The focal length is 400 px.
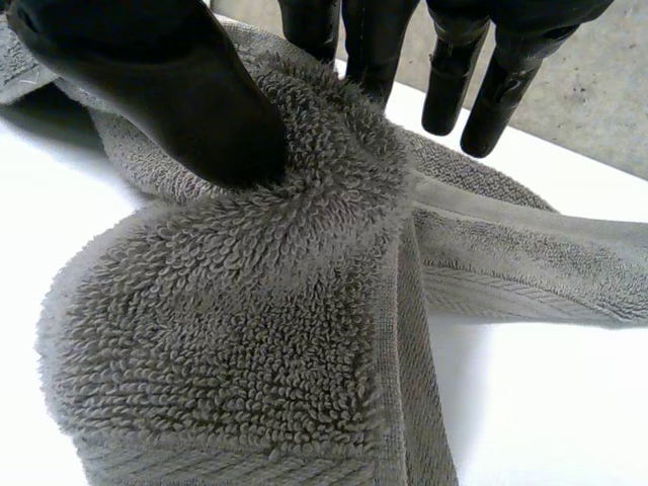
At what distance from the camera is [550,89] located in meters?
0.561

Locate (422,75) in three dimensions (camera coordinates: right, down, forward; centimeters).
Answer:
(17.2, -27.6, 66.7)

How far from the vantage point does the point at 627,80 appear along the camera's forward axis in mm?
507

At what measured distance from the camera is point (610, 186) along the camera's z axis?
493mm

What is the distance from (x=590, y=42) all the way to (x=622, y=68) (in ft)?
0.172

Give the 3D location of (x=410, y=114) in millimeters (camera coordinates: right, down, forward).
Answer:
(128, -177, 566)

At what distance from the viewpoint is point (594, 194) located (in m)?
0.470

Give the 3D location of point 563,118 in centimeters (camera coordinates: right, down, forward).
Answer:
(34.6, -17.2, 56.2)

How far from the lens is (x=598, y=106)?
53.3 cm

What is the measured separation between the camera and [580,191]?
469 mm

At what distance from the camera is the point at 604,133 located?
1.764ft

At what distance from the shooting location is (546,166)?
0.509 metres

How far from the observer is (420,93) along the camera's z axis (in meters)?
0.661
